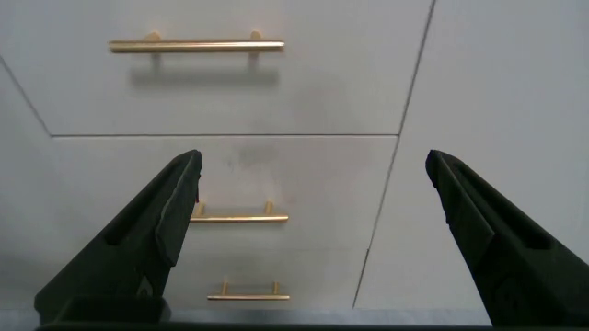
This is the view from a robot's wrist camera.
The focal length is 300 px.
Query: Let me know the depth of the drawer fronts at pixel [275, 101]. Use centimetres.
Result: Depth: 30.3 centimetres.
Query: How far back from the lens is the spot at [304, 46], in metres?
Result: It's 0.267 metres away.
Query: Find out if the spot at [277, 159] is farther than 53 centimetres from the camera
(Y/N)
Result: N.
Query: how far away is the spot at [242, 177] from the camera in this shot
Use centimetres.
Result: Depth: 37.2 centimetres.
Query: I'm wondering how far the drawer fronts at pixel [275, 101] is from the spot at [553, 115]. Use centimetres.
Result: They're about 30.2 centimetres apart.
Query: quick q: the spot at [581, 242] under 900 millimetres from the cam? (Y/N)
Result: Y.
